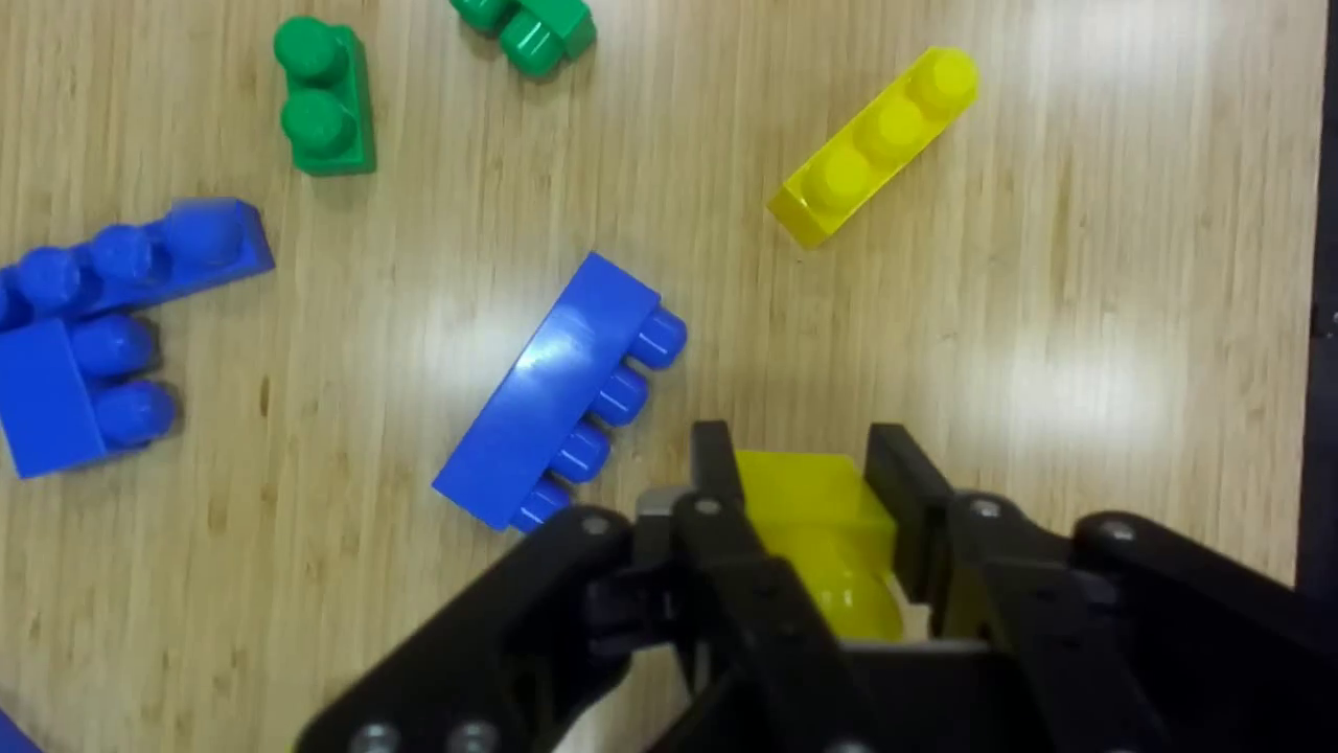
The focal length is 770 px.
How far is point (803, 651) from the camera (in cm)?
8.5
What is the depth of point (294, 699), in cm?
36.1
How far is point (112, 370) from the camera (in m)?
0.334
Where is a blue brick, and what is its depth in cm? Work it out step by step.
Location: (550, 393)
Endpoints: (484, 522), (645, 287)
Size in pixels = √((645 − 484)² + (522 − 287)²) = 285 px
Physical size ≈ 12.5 cm
Distance from the camera = focal length × physical size / size in pixels = 770 × 12.5 / 285 = 33.8 cm
